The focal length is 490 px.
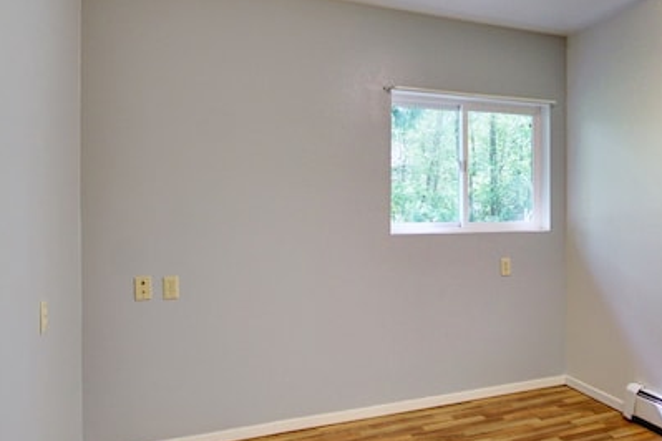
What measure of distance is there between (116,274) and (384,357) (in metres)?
1.53

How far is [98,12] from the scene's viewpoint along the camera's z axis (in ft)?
8.42

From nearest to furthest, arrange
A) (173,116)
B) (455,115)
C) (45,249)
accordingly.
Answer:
(45,249), (173,116), (455,115)

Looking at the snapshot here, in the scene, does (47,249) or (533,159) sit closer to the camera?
(47,249)

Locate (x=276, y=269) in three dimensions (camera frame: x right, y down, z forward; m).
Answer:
(-0.28, 0.27, 2.80)

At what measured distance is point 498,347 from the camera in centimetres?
318

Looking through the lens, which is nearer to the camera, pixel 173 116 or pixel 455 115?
pixel 173 116

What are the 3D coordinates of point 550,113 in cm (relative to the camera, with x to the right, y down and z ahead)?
(157, -76, 323)

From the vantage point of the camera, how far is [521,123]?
3279 millimetres

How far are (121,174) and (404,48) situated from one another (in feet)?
5.66

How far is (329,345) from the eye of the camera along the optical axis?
9.50ft

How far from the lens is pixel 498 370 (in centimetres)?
319

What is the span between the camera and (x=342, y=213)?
2884 millimetres

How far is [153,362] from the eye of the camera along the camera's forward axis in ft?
8.83

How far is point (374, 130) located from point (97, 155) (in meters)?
1.45

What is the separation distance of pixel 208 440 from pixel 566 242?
258 cm

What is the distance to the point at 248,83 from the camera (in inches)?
107

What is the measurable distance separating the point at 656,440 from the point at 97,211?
3.16 m

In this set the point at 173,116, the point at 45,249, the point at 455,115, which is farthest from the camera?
the point at 455,115

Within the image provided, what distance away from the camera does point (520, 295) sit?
3.20 metres

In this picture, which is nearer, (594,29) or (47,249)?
(47,249)

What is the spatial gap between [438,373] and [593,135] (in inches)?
74.1

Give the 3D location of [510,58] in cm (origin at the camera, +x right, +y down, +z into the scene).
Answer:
(123, -111, 313)
